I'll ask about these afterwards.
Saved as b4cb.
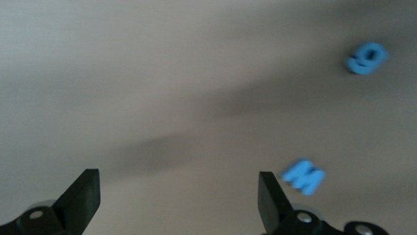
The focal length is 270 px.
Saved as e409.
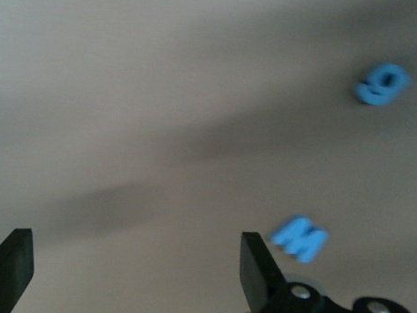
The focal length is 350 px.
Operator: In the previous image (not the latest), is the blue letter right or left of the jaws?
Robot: Right.
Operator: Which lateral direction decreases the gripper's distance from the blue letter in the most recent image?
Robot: Right.
